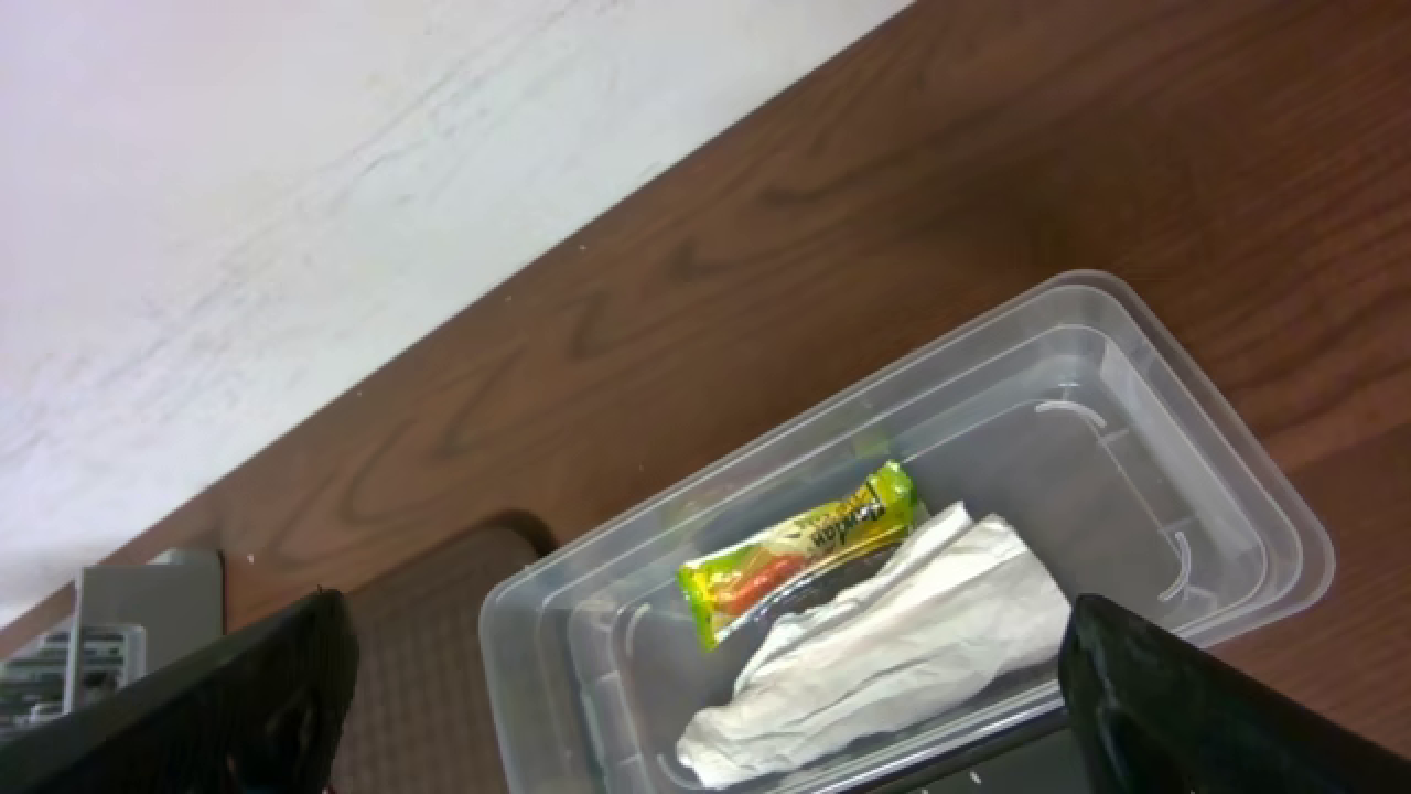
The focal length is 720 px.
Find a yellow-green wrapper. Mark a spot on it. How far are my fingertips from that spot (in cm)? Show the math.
Where the fingertips would meet: pixel (697, 656), depth: about 9.5 cm
Yellow-green wrapper: pixel (799, 554), depth: about 35.8 cm
Ahead = object depth - fingertip depth = 35.8 - 9.5 = 26.3 cm
Right of the fingertips: about 5.0 cm
Down from the fingertips: about 4.6 cm
Distance = sqrt(ahead^2 + right^2 + down^2) = sqrt(26.3^2 + 5.0^2 + 4.6^2) = 27.2 cm
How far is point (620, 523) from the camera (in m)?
0.331
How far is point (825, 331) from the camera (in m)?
0.423
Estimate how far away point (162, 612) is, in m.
0.562
